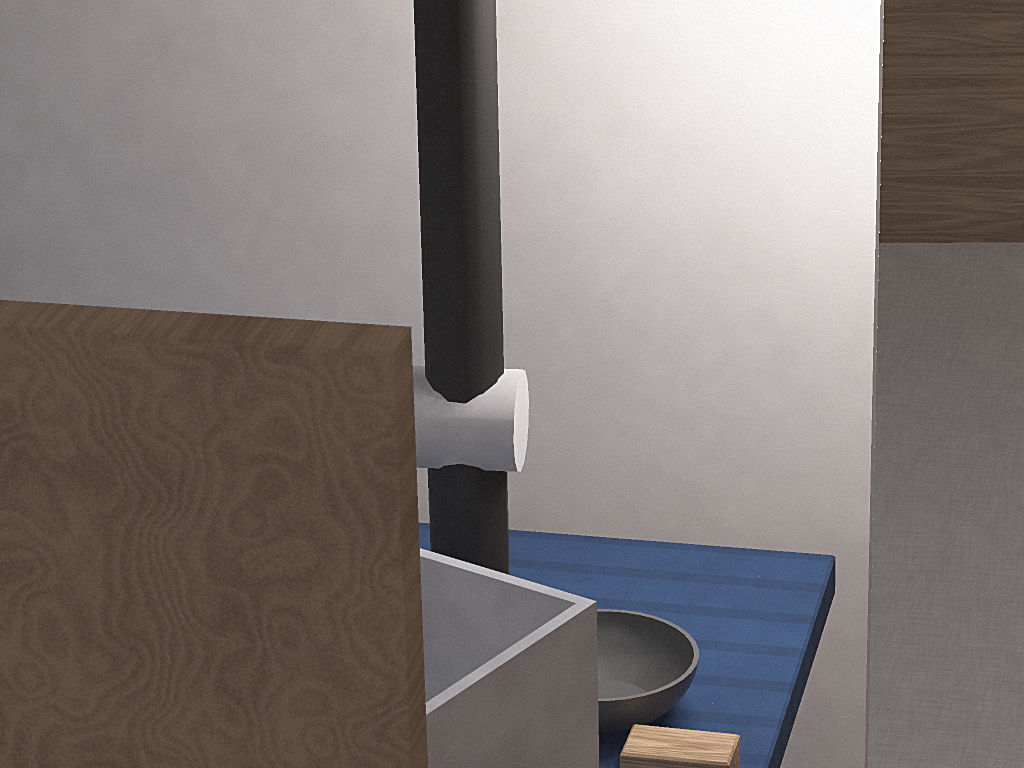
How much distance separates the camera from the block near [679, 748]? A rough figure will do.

187cm

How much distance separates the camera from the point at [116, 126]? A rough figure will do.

226cm

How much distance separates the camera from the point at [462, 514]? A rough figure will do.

198cm

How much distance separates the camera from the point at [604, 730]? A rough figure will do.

192cm

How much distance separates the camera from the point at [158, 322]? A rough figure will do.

100cm

